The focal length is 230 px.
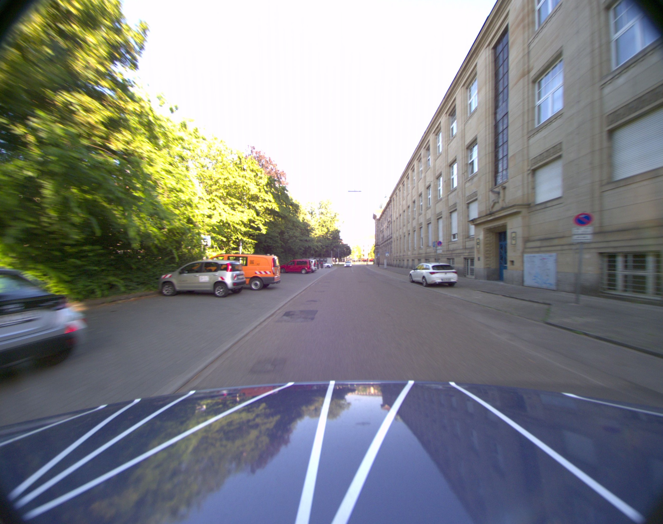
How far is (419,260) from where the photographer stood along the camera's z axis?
31.0 m

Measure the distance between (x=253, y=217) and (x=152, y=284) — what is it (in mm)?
9559

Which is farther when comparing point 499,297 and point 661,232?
point 499,297

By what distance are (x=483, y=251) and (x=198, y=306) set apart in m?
16.2

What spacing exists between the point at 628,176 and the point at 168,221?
1426 centimetres

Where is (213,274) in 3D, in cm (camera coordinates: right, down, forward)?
(-544, 44, 1062)

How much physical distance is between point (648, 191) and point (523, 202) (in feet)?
16.2

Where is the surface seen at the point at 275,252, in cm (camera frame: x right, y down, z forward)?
(-781, -165, 3166)

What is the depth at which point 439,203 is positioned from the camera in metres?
23.7

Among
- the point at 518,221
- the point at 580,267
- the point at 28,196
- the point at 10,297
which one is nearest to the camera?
the point at 10,297

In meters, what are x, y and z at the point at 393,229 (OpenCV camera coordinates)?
(13.16, -7.66, 50.82)

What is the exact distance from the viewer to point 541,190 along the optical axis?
10941 millimetres

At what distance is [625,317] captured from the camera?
19.7ft

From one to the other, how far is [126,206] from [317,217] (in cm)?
7139

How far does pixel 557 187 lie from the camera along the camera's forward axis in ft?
33.0

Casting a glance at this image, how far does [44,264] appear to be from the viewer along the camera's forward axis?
675 centimetres

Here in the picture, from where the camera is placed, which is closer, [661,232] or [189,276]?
[661,232]

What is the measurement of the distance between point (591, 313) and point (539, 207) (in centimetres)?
630

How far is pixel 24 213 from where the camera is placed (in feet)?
17.6

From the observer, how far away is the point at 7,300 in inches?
117

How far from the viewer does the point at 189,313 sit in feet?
24.4

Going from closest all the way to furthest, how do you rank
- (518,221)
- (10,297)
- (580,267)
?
(10,297) → (580,267) → (518,221)

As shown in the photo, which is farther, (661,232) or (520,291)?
(520,291)
